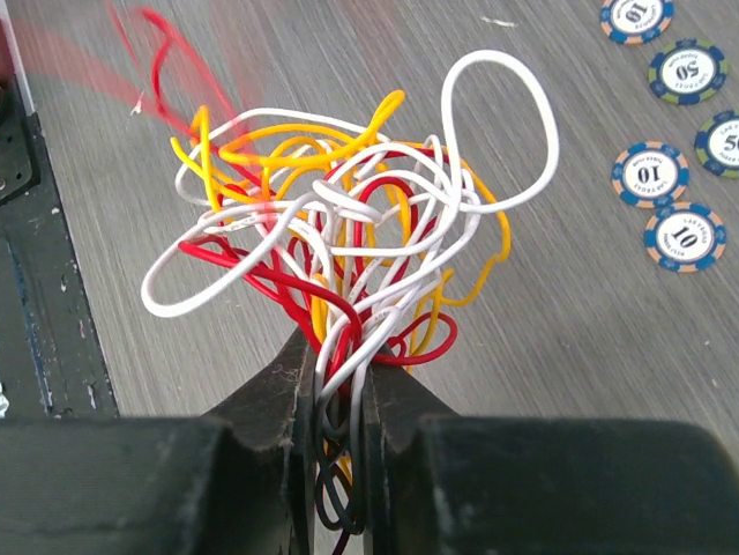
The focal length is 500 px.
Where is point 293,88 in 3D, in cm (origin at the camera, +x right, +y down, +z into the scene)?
(-5.7, -14.2, 37.2)

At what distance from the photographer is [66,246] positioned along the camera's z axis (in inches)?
16.19

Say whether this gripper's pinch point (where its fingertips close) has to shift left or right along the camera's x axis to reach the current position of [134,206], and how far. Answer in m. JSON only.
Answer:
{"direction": "left", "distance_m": 0.183}

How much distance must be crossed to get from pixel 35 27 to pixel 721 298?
0.599m

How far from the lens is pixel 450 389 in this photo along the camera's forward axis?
31.1cm

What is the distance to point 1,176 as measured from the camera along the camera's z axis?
433 mm

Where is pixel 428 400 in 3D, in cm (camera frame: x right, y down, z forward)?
(1.1, 2.2, 9.0)

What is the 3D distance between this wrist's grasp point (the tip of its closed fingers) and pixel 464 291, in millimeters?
181

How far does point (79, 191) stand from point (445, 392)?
1.137 ft

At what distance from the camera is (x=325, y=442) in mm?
106

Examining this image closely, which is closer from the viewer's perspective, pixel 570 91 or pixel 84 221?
pixel 570 91

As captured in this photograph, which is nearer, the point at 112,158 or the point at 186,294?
the point at 186,294

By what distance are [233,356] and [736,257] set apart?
315 millimetres

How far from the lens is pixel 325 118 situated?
0.355 meters

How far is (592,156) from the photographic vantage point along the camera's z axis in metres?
0.308

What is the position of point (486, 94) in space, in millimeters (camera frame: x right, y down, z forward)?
(77, -120, 331)

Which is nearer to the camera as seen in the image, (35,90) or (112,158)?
(112,158)

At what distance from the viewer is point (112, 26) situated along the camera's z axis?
17.08 inches

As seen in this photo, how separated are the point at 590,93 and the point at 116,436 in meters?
0.344

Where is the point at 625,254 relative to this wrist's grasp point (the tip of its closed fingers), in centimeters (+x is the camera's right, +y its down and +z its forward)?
(15.7, -3.0, 14.6)

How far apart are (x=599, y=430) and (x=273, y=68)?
0.395 m

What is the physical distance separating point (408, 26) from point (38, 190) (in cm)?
34.5

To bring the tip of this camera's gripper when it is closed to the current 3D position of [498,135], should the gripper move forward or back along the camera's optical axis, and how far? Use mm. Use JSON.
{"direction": "forward", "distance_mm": 176}

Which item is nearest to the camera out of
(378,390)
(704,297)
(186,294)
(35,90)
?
(378,390)

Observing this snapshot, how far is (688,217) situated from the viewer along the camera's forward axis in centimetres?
28.7

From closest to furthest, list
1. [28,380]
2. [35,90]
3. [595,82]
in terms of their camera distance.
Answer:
[595,82]
[28,380]
[35,90]

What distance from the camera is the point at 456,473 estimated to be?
0.034 meters
